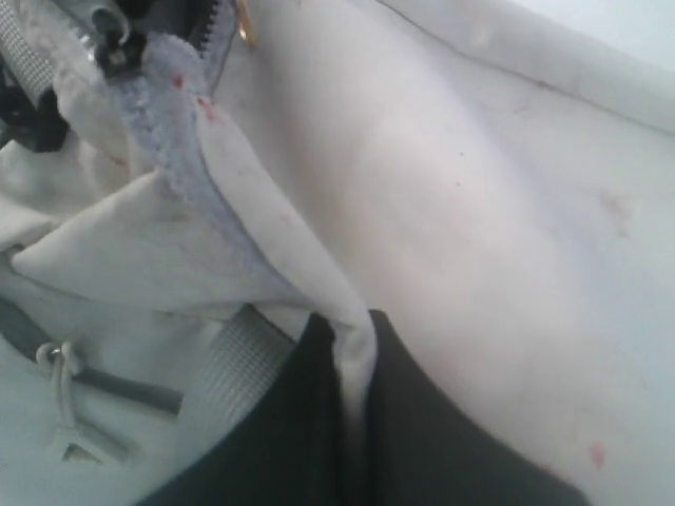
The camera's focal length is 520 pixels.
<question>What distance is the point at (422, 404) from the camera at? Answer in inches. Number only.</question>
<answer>3</answer>
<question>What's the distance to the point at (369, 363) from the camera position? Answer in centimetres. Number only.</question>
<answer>9</answer>
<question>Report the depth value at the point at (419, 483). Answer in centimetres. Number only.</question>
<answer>6</answer>
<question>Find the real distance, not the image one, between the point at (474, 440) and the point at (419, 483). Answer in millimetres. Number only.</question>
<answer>14</answer>
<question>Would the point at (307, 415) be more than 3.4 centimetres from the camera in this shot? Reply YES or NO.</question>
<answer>YES</answer>
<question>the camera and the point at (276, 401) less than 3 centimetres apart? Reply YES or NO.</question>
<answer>NO</answer>
